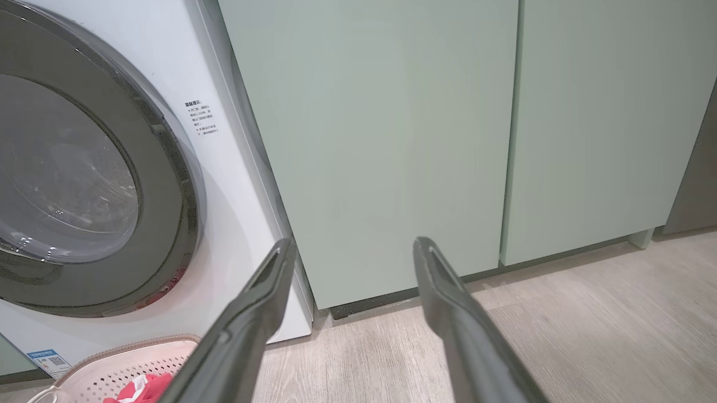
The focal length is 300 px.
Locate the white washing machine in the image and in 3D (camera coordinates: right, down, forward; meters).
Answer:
(220,182), at (-0.220, -0.030, 0.470)

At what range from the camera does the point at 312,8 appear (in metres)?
0.407

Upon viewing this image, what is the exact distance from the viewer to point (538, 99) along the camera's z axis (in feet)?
1.701

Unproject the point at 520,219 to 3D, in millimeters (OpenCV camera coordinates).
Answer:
(340, 37, 622)

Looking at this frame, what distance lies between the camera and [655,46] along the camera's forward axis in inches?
19.95

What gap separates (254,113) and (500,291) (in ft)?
2.209

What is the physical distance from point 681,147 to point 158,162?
98.2cm

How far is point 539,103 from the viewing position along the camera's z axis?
521mm

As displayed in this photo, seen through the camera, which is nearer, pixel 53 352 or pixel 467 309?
pixel 467 309

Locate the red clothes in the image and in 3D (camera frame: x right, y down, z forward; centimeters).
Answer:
(134,399), at (-37.1, 32.7, 44.4)

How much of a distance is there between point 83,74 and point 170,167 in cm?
14.5

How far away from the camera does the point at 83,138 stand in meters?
0.425

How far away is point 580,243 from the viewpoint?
0.679m

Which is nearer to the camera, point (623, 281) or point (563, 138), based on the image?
point (563, 138)

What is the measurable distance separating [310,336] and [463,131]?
561 millimetres

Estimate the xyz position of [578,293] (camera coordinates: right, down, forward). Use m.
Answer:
(0.512, 0.213, 0.671)

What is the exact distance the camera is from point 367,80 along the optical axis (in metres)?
0.457

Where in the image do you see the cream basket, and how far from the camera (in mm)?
(111, 363), 535 mm

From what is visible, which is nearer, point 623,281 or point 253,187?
point 253,187

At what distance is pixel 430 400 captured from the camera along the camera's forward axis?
0.510 metres
